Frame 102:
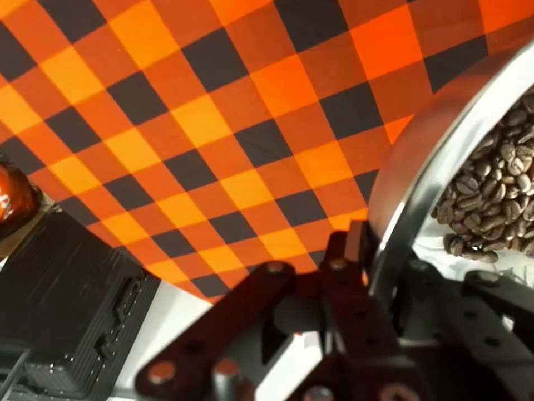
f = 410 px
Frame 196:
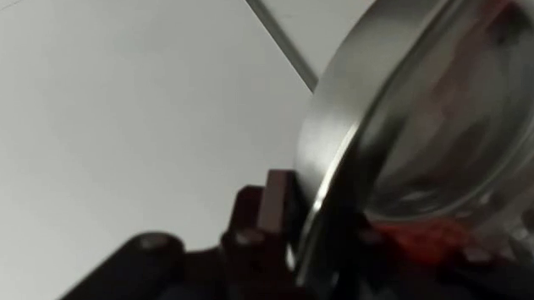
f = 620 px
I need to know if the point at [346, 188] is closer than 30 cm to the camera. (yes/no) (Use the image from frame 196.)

Yes

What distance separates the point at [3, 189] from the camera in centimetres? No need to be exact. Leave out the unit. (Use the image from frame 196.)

133

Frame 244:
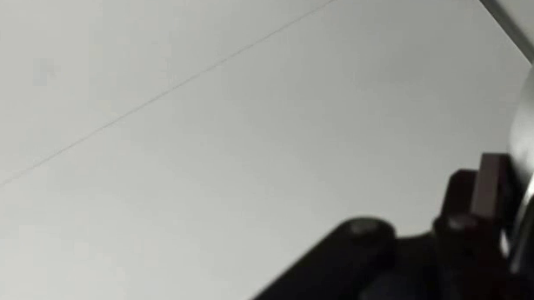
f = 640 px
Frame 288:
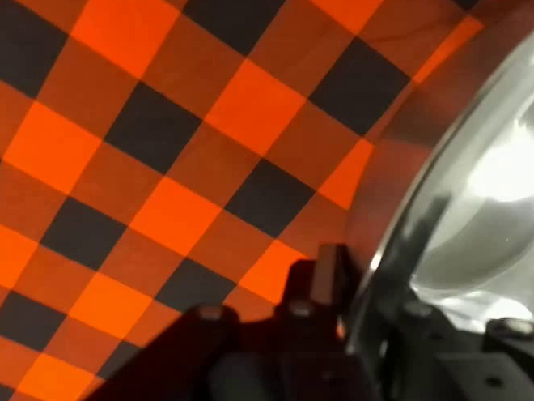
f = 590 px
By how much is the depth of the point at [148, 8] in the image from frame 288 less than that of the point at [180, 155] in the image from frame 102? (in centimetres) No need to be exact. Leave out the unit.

10

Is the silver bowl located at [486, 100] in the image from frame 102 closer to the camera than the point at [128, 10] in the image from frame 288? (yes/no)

Yes

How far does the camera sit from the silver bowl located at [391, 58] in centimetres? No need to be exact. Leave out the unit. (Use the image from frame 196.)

13

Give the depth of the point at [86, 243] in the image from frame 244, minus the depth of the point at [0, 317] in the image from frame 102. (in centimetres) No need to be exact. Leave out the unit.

24

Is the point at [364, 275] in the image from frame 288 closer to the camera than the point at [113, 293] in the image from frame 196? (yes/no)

No

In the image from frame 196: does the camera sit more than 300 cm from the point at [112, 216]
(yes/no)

No

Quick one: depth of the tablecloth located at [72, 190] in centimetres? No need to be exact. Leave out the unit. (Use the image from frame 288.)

34

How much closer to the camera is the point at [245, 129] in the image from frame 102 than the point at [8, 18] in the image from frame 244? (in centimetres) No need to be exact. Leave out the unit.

149

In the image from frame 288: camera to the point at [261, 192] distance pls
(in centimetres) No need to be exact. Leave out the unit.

35

